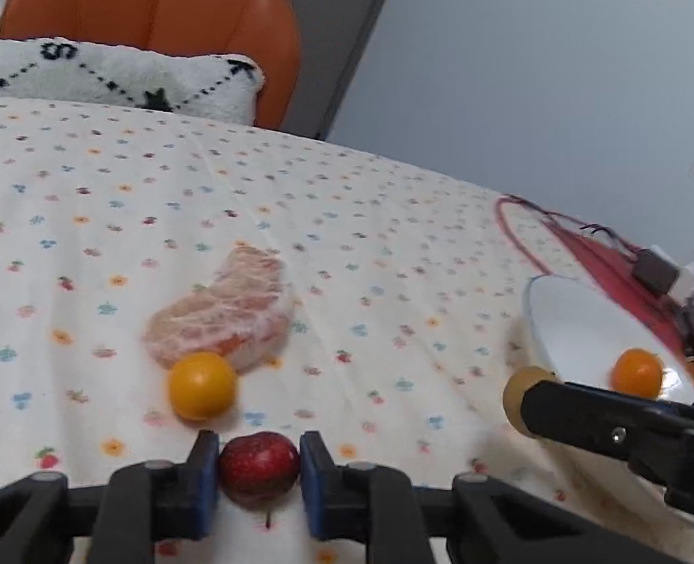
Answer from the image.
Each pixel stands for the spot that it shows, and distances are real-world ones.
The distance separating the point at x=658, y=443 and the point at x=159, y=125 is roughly 37 centimetres.
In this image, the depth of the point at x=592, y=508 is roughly 22 centimetres.
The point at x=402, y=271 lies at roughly 33 centimetres from the camera.
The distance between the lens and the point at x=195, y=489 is 10 centimetres.
